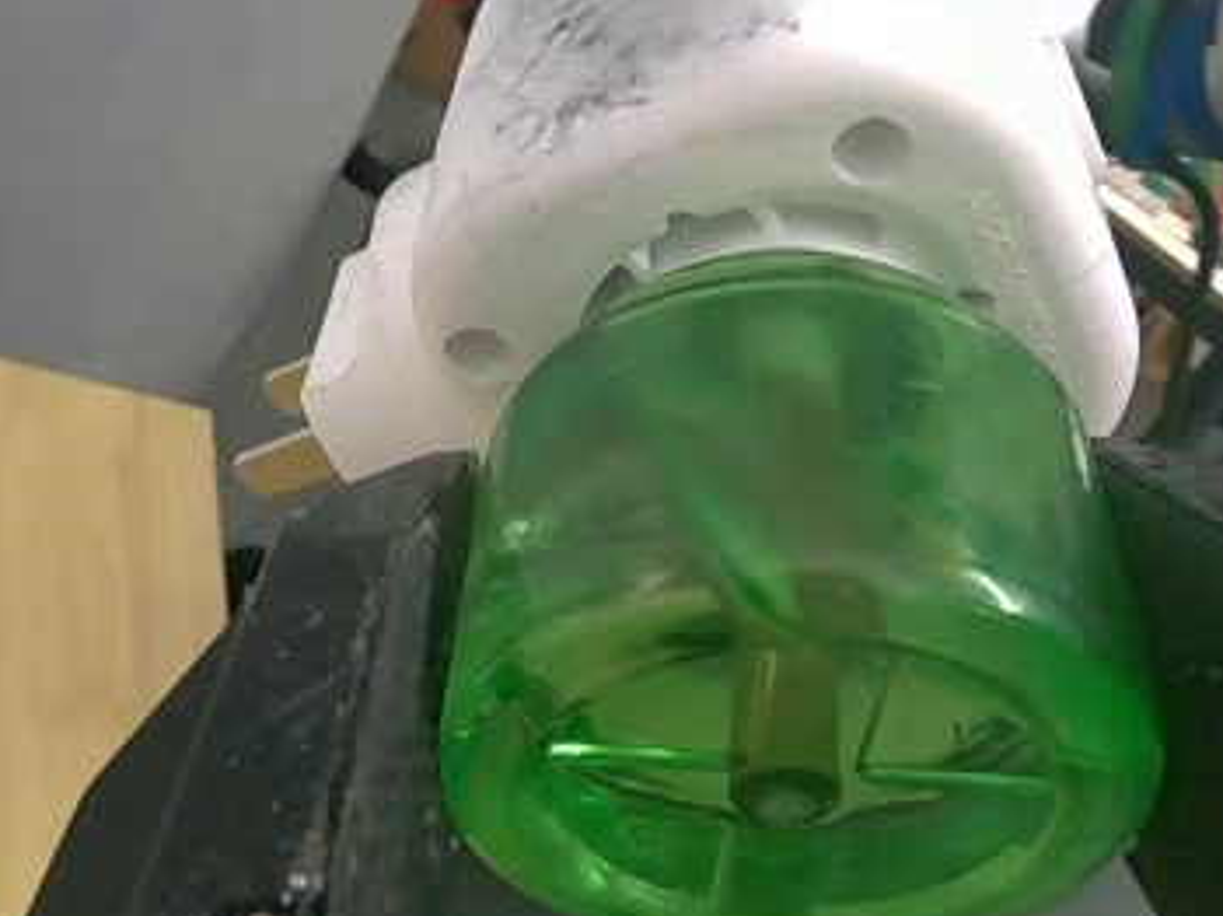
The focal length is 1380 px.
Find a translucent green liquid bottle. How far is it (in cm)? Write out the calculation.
Pixel: (798, 676)
Edges: (462, 606), (1130, 606)
Span in the image = 1130 - 462 = 668 px
Physical span ≈ 3.9 cm
Depth = focal length × physical span / span in the image = 1380 × 3.9 / 668 = 8.1 cm
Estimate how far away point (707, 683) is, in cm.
7.8
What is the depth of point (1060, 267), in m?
0.103
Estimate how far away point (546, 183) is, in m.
0.099
